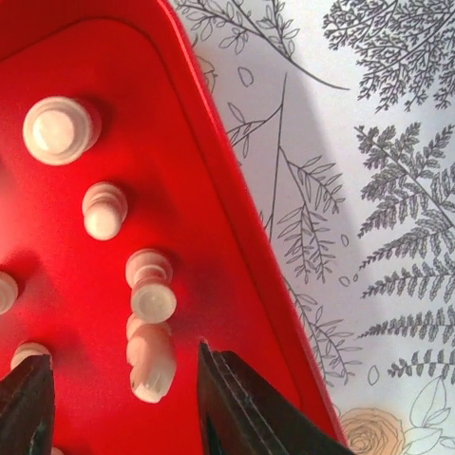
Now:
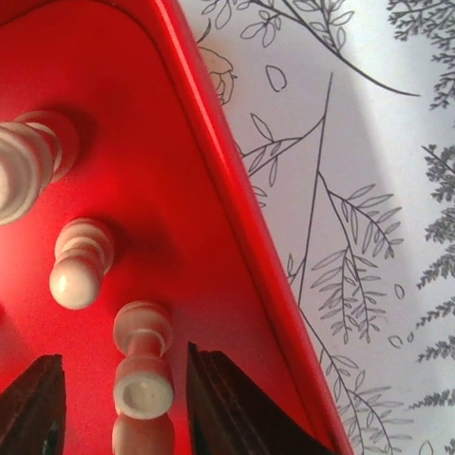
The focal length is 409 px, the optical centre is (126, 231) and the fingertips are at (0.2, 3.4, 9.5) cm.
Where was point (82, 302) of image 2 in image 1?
[109, 233]
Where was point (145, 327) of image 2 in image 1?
[153, 264]
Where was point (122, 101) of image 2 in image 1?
[133, 92]
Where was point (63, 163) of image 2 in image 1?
[92, 136]
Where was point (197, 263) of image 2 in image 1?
[190, 217]
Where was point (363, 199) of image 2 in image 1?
[313, 167]
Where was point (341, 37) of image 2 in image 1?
[291, 47]
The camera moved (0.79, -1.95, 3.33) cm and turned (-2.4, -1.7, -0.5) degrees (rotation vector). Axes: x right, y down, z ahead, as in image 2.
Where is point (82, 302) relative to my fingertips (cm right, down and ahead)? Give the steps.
Same point in image 1: (109, 233)
Lens distortion: small
Without the rotation = (109, 233) rotated by (2.4, 1.7, 0.5) degrees = (121, 216)
Shift in y = 216 - 302 = -86 px
Pixels from centre = 216 - 231 = -15 px
Depth = (focal length * move down - pixels from centre * move ahead) / shift = (409 * (-1.95) - (-15) * 3.33) / (-86) = (-797.55 - (-49.95)) / (-86) = -747.6 / (-86) = 8.7 cm
Right of the camera = (x - centre x) * depth / focal length = (82 - 126) * 8.7 / 409 = -0.9 cm
Down from the camera = (y - centre y) * depth / focal length = (302 - 231) * 8.7 / 409 = 1.5 cm
From the fingertips = (right, down, depth) - fingertips = (-0.9, 1.5, 8.7) - (0.2, 3.4, 9.5) = (-1.1, -1.9, -0.8) cm
Is that point where the fingertips would close? no
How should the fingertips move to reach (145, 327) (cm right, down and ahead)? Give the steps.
Same point in image 1: (153, 264)
Lens distortion: small
Without the rotation = (153, 264) rotated by (2.4, 1.7, 0.5) degrees = (165, 247)
Shift in y = 247 - 327 = -80 px
Pixels from centre = 247 - 231 = 16 px
Depth = (focal length * move down - pixels from centre * move ahead) / shift = (409 * (-1.95) - 16 * 3.33) / (-80) = (-797.55 - 53.28) / (-80) = -850.83 / (-80) = 10.6 cm
Right of the camera = (x - centre x) * depth / focal length = (145 - 126) * 10.6 / 409 = 0.5 cm
Down from the camera = (y - centre y) * depth / focal length = (327 - 231) * 10.6 / 409 = 2.5 cm
From the fingertips = (right, down, depth) - fingertips = (0.5, 2.5, 10.6) - (0.2, 3.4, 9.5) = (0.3, -0.9, 1.1) cm
Is that point where the fingertips would close? maybe
